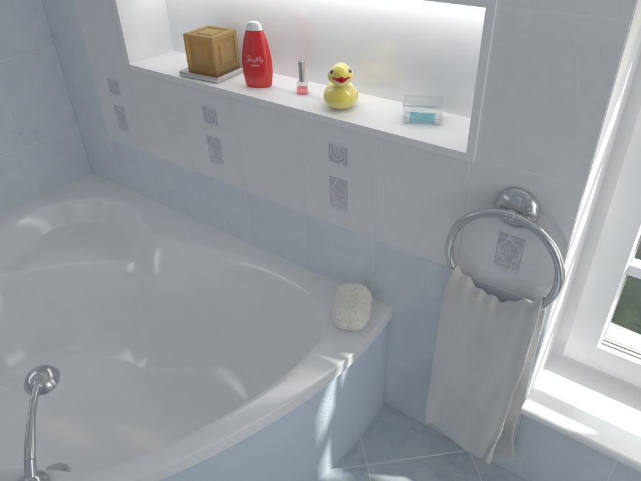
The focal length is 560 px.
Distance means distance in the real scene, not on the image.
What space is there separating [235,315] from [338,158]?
0.75 m

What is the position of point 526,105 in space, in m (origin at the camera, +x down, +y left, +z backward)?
(-0.28, -0.43, -1.15)

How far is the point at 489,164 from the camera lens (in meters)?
1.26

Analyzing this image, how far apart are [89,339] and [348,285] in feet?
3.65

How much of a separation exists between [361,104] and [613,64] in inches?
26.7

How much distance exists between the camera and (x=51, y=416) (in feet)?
6.25

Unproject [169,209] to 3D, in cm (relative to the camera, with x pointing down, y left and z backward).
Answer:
(-12, 60, -220)

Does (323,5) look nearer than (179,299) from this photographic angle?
Yes

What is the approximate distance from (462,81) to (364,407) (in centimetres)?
103

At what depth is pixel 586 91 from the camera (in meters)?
1.07

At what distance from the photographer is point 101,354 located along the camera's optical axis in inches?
83.6

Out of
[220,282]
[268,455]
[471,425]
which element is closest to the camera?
[268,455]

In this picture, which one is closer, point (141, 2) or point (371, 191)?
point (371, 191)

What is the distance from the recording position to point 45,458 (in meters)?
1.77

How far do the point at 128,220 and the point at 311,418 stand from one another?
3.82 feet

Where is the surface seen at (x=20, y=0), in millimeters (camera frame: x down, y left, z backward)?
(-867, 1082, -2005)

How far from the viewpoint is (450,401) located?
5.36 feet

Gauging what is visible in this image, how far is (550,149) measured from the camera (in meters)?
1.16

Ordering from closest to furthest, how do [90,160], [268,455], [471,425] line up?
[268,455]
[471,425]
[90,160]

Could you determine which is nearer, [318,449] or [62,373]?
[318,449]

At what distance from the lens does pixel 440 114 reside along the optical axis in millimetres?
1393

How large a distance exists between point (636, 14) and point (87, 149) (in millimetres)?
2102

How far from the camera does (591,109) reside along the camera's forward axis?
1.08m
